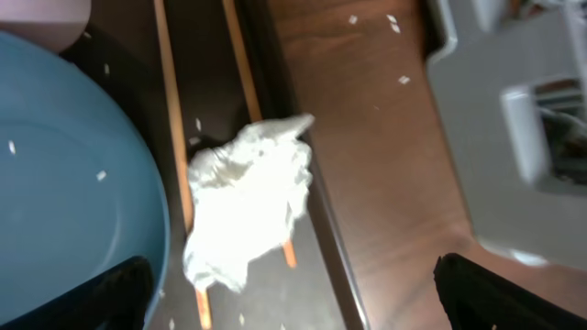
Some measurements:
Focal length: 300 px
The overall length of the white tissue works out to 4.4 inches.
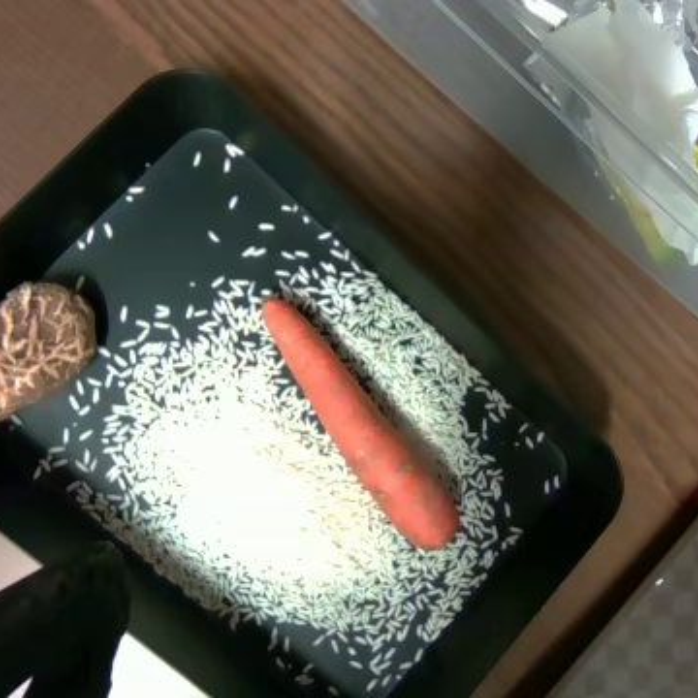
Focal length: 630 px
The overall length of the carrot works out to 5.2 inches.
